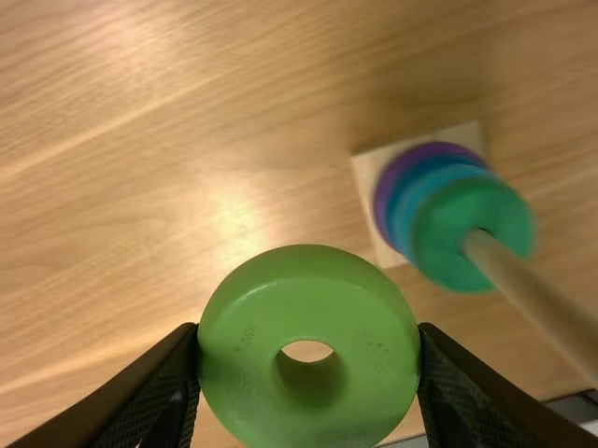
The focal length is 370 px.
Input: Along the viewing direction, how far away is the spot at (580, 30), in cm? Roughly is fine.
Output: 23
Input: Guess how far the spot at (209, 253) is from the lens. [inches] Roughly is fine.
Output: 11
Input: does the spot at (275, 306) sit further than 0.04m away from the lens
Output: yes
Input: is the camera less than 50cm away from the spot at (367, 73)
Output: yes
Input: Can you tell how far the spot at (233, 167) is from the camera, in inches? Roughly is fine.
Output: 10
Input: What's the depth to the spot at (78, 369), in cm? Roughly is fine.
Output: 32
